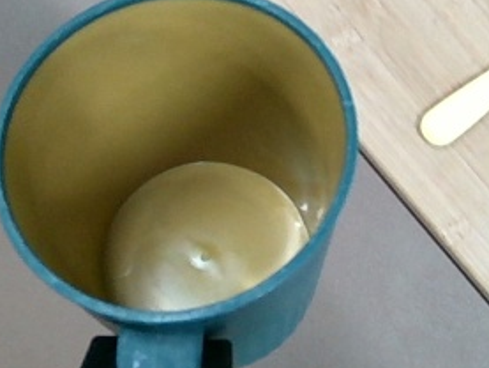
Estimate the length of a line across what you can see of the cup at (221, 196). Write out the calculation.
Actual size ≈ 6.9 cm
Edge pixels: (49, 284), (355, 130)
Size in pixels = √((355 - 49)² + (284 - 130)²) = 343 px
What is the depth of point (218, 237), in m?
0.207
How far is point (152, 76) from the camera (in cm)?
17.6
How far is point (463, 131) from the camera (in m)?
0.412
